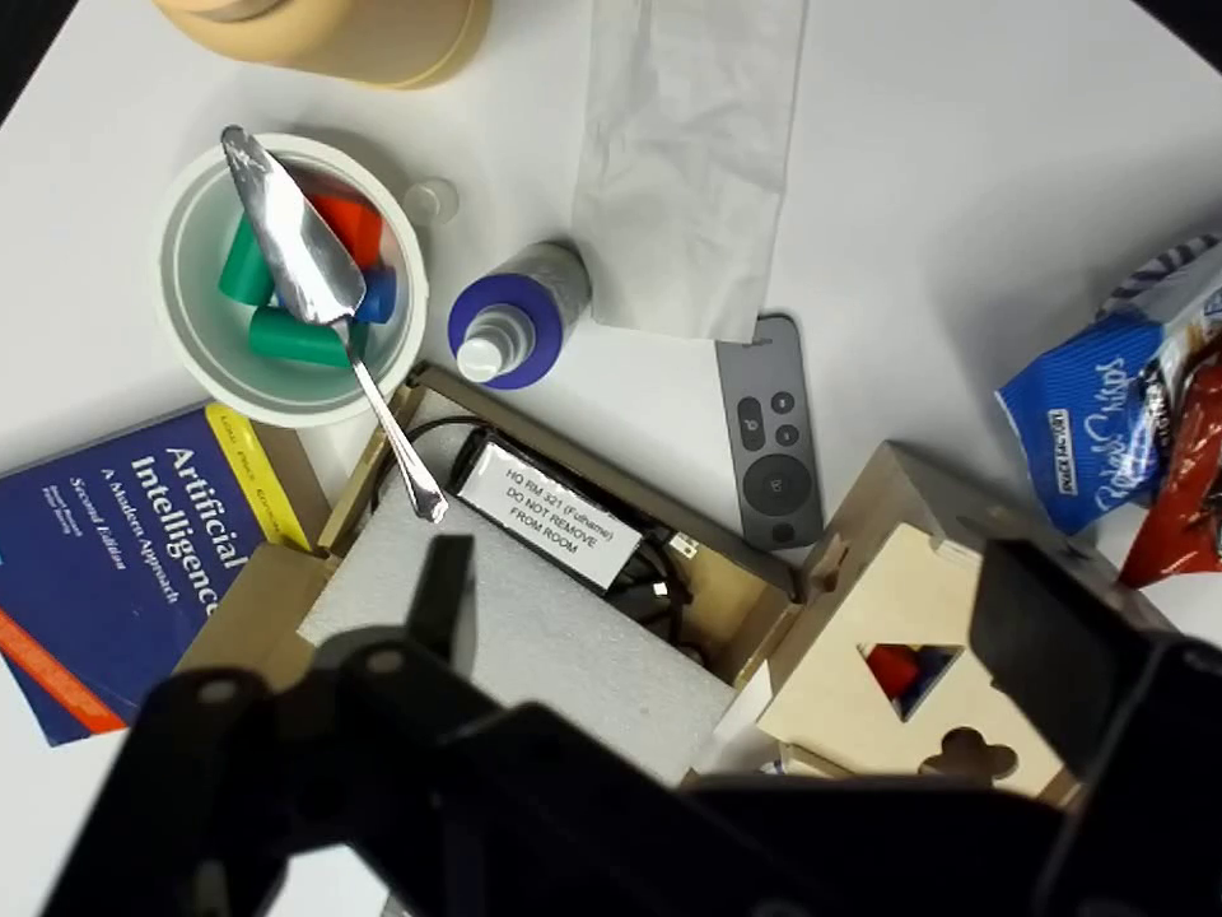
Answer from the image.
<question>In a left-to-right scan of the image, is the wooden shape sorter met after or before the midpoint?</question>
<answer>after</answer>
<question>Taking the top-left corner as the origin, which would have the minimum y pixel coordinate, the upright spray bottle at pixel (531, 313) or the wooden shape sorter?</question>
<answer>the upright spray bottle</answer>
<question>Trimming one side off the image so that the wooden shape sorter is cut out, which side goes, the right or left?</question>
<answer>right</answer>
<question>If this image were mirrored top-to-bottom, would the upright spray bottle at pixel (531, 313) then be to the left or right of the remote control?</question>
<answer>left</answer>
